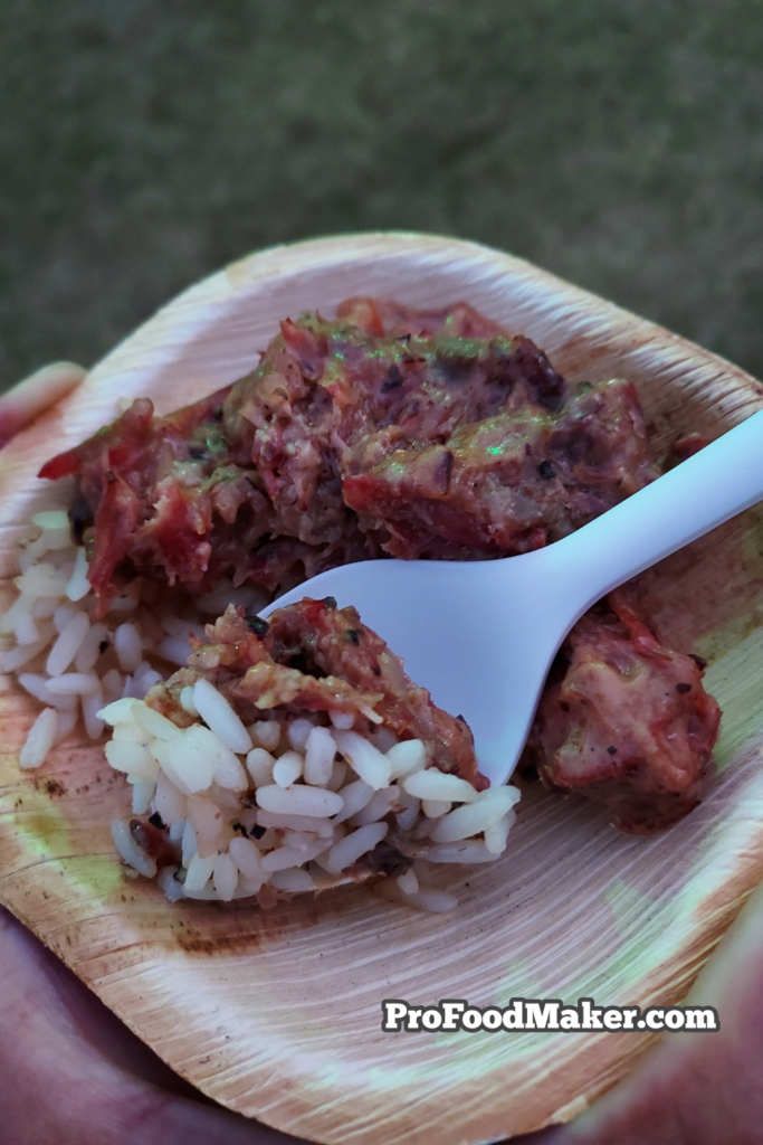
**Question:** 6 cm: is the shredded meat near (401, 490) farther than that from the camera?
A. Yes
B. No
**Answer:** A.

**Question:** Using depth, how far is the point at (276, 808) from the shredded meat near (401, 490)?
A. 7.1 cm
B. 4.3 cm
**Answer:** B.

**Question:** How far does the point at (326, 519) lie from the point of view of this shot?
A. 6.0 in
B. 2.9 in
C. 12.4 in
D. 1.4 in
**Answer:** A.

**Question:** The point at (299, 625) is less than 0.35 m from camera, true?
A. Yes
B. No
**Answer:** A.

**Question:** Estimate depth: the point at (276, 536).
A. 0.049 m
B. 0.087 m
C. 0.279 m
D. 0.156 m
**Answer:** D.

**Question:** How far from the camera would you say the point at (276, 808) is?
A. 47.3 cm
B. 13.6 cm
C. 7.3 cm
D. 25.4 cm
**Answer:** B.

